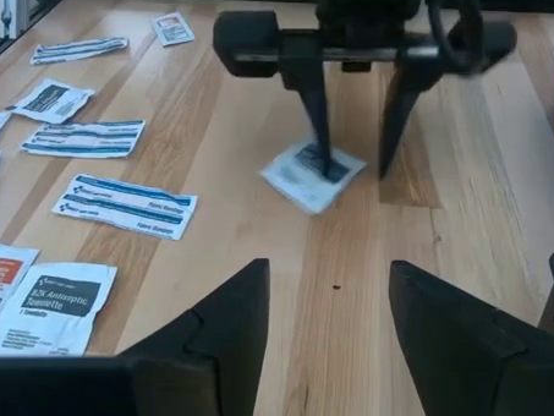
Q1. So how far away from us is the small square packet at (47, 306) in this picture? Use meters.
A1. The camera is 0.217 m from the small square packet at (47, 306).

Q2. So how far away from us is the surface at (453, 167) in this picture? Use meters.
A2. The camera is 0.272 m from the surface at (453, 167).

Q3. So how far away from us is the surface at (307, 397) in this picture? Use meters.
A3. The camera is 0.183 m from the surface at (307, 397).

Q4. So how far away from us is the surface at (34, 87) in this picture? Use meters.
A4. The camera is 0.357 m from the surface at (34, 87).

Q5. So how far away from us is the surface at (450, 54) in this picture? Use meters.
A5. The camera is 0.229 m from the surface at (450, 54).

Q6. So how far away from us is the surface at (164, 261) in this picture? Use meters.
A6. The camera is 0.235 m from the surface at (164, 261).

